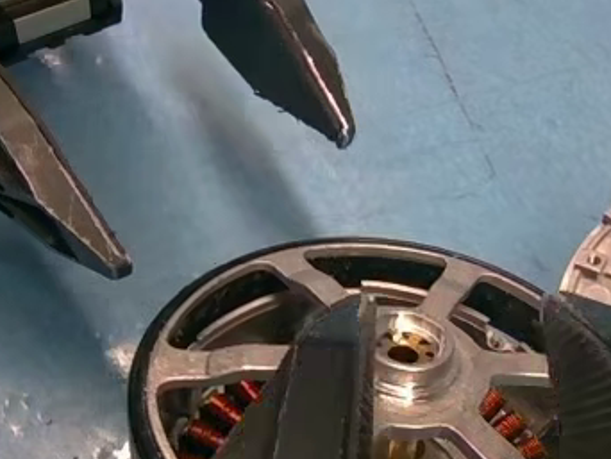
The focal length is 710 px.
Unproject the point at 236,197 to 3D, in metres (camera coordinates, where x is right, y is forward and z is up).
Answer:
(-0.019, 0.205, 0.009)

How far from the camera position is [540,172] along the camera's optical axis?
225 millimetres

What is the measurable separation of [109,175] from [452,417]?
12.9cm

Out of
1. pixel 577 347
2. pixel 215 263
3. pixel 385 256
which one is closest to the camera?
pixel 577 347

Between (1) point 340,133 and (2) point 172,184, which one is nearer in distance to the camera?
(1) point 340,133

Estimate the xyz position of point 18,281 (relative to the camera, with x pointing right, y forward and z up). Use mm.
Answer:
(-70, 182, -13)

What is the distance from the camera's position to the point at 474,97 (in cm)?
24.2

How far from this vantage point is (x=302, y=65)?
0.511ft

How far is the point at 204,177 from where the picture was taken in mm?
208

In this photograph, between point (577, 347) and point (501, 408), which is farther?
point (501, 408)

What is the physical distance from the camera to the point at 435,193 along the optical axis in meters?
0.215

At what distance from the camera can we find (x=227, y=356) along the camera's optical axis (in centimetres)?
12.0

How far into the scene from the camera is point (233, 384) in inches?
4.75

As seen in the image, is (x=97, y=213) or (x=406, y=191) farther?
(x=406, y=191)

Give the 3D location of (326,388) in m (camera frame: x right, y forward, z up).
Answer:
(0.002, 0.075, -0.017)

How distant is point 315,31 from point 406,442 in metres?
0.093

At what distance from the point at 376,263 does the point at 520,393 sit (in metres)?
0.040

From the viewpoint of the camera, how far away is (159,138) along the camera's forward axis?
0.214m

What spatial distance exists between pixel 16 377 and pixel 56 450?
0.067 feet

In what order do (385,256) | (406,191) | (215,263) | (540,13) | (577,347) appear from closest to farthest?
(577,347) < (385,256) < (215,263) < (406,191) < (540,13)

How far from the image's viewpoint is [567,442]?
0.270 feet

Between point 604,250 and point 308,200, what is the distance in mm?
84

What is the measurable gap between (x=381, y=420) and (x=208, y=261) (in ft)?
0.313
